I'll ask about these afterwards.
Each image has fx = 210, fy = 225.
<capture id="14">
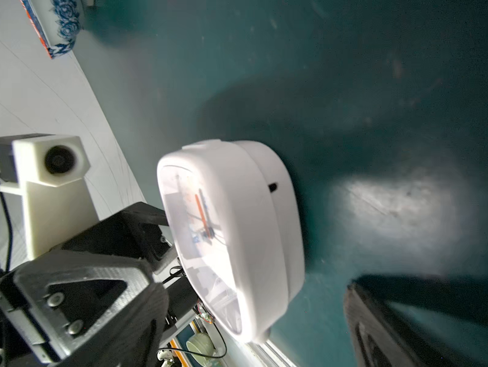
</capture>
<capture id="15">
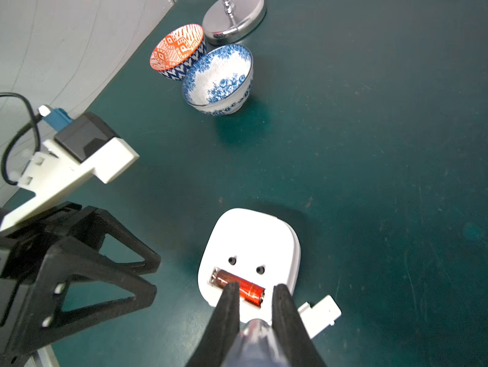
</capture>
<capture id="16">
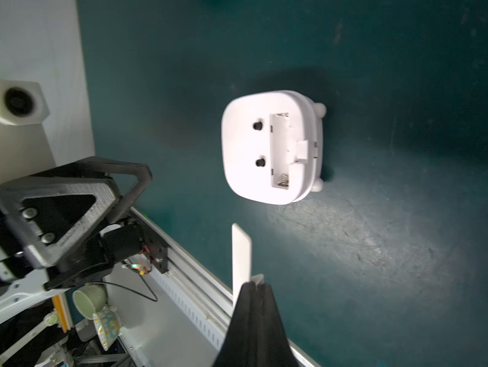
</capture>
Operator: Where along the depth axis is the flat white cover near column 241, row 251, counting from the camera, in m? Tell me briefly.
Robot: Roughly 0.108 m from the viewpoint.
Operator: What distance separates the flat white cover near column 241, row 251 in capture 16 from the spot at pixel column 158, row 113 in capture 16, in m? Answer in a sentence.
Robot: It's about 0.306 m.
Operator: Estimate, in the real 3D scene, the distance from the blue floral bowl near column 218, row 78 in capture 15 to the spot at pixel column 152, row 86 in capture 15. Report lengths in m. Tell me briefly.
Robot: Looks like 0.225 m.
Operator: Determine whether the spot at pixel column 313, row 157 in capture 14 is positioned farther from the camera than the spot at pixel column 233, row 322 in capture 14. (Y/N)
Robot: N
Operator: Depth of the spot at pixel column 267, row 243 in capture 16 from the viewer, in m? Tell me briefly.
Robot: Maybe 0.242 m.
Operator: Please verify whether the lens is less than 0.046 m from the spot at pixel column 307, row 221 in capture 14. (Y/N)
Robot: N
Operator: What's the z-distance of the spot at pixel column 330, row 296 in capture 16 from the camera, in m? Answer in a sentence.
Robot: I'd say 0.204 m.
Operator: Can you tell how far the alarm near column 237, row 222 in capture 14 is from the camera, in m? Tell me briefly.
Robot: Maybe 0.083 m.
